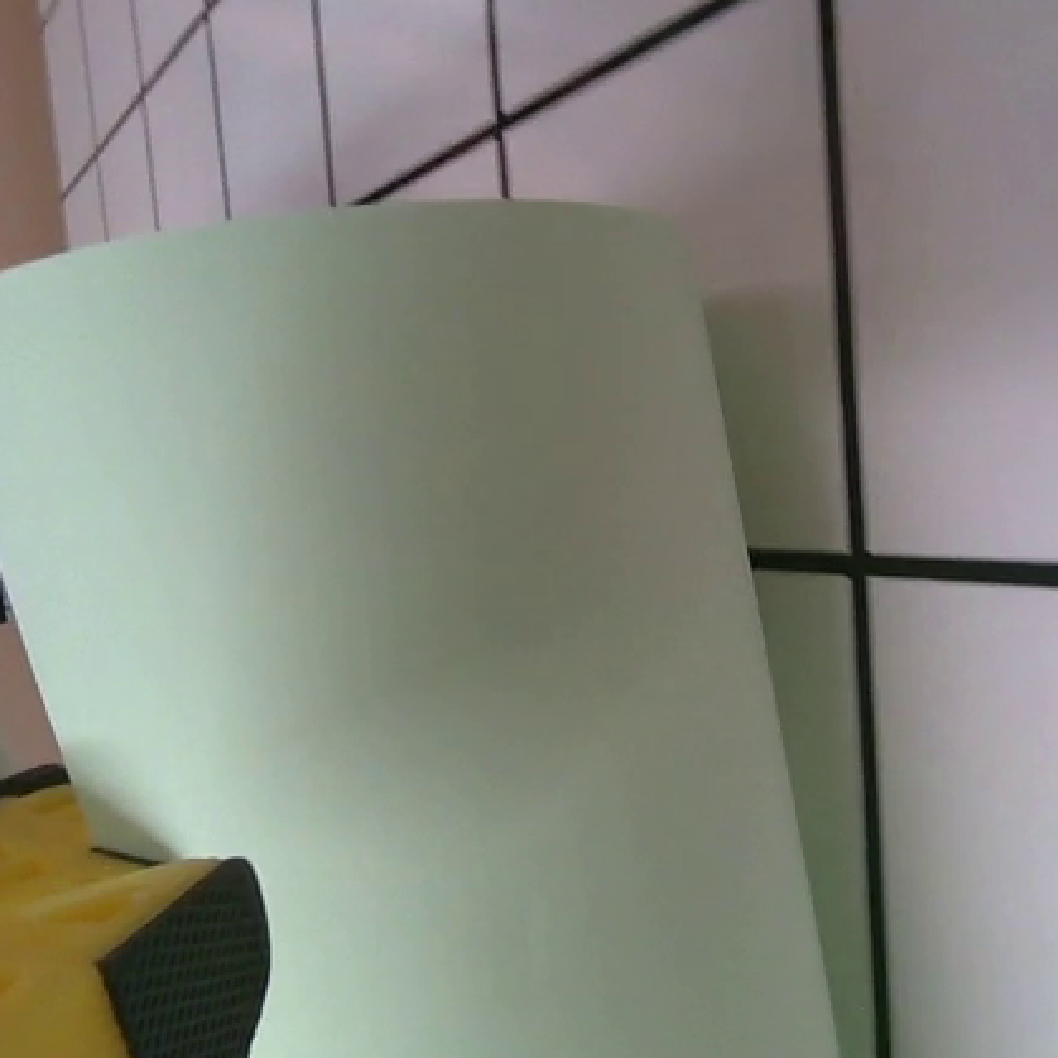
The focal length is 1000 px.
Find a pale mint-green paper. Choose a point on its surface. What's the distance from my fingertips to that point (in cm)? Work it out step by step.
Where the fingertips would meet: at (695, 904), depth: about 9.3 cm
Pale mint-green paper: at (357, 493), depth: about 11.4 cm
Forward = object depth - fingertip depth = 11.4 - 9.3 = 2.1 cm
Right of the fingertips: about -3.8 cm
Down from the fingertips: about -3.9 cm
Distance = sqrt(forward^2 + right^2 + down^2) = sqrt(2.1^2 + (-3.8)^2 + (-3.9)^2) = 5.8 cm
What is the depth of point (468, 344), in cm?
11.6
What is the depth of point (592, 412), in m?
0.127
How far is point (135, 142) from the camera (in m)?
0.473
